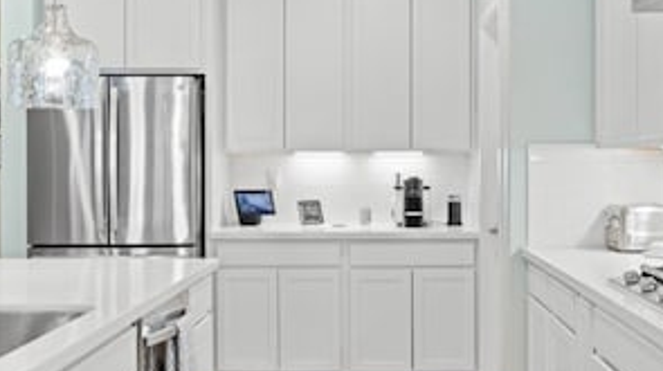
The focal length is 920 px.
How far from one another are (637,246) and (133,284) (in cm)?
207

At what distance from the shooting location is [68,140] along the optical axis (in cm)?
522

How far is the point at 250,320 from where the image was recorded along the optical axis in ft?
17.4

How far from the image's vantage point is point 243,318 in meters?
5.30

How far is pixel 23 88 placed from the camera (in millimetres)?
3207

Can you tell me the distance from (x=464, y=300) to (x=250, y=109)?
1688 mm

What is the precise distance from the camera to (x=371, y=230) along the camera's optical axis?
5.34m

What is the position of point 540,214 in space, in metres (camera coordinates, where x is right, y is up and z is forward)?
(0.93, -0.13, 4.05)

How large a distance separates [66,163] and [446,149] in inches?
86.1

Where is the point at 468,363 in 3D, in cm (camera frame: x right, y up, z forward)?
(79, -101, 524)

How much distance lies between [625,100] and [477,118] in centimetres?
182

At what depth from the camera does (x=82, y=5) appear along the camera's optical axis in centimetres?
536

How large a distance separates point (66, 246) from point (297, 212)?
56.8 inches

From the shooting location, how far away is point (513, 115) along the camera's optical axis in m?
4.06

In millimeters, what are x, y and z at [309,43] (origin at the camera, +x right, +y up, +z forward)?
(-132, 847, 5458)

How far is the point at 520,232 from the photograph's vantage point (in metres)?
4.08

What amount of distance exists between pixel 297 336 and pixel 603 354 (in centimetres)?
278

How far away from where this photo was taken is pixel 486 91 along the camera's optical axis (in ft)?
17.1
